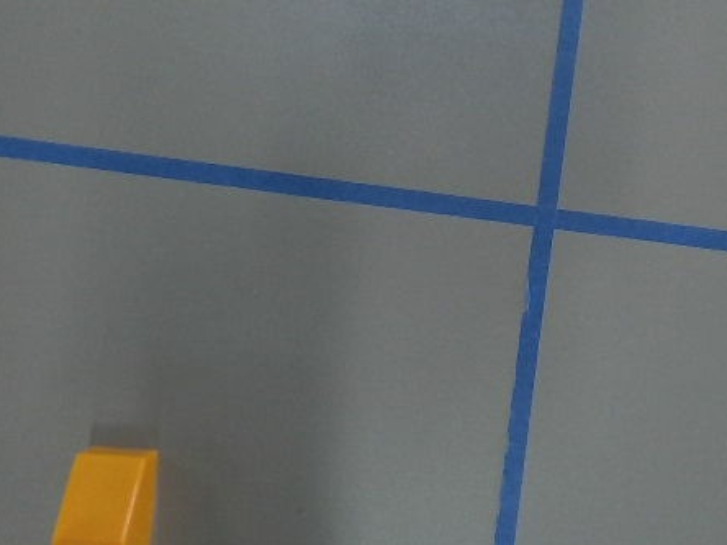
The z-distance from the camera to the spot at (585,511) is 35 cm.
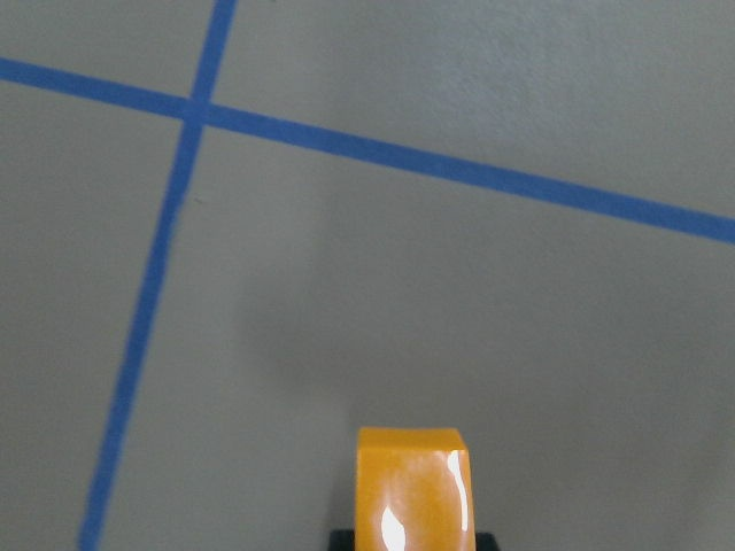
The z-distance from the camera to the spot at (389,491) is 14 cm.
